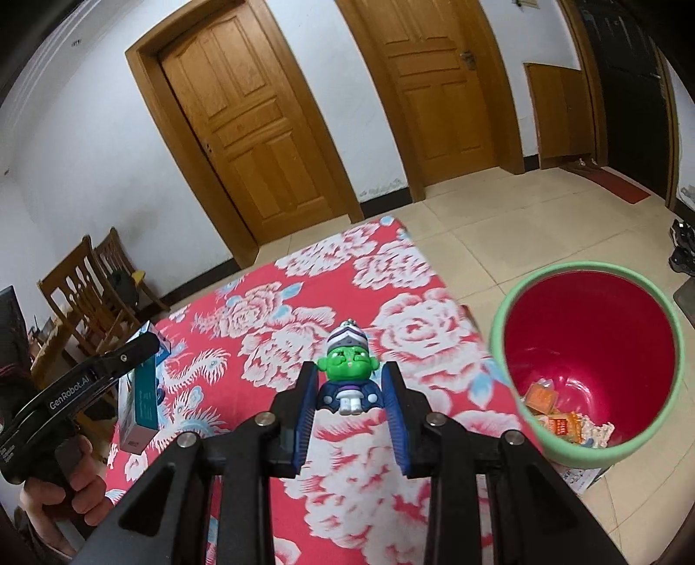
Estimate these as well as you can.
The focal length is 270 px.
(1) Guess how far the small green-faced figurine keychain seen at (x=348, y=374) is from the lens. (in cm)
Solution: ~11.7 centimeters
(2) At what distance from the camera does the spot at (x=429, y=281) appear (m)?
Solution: ~0.289 meters
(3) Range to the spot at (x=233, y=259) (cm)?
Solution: ~186.4 centimeters
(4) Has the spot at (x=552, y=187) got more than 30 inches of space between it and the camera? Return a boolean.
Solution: True
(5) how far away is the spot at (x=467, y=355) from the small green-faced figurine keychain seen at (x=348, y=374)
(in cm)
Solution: ~13.4 centimeters
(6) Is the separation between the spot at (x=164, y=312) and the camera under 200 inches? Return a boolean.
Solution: True
